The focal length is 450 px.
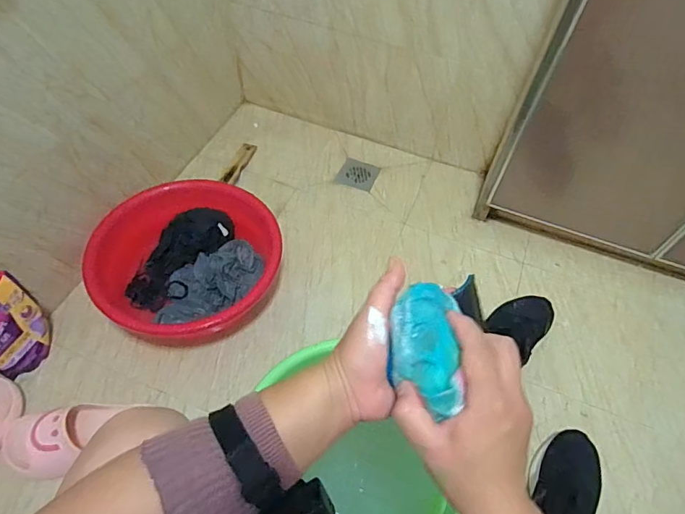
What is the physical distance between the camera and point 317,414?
34.1 centimetres

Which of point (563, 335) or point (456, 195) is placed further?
point (456, 195)

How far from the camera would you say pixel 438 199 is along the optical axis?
3.802ft

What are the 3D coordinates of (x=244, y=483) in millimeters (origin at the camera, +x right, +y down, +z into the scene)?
(-69, 161, 311)

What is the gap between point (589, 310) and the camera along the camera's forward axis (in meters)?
0.974

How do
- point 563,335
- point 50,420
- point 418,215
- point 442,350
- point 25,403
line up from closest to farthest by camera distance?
point 442,350
point 50,420
point 25,403
point 563,335
point 418,215

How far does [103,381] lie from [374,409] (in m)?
0.697

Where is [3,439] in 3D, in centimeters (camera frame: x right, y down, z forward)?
(-56.9, 30.7, 74.6)

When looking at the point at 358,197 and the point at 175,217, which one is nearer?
the point at 175,217

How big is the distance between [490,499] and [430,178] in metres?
0.991

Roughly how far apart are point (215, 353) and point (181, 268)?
196mm

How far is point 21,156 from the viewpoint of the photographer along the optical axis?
747mm

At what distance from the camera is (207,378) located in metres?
0.852

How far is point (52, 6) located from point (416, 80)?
2.414 feet

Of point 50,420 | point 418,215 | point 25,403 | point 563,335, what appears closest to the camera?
point 50,420

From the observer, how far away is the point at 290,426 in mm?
334

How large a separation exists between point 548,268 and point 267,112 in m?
0.854

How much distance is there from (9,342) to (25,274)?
0.417 ft

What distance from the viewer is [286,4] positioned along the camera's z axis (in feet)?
3.515

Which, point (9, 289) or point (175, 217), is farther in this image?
point (175, 217)

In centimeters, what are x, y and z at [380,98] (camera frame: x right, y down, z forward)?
(9.8, -40.4, 117.6)

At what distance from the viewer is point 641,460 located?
790 mm

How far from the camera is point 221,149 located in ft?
3.972
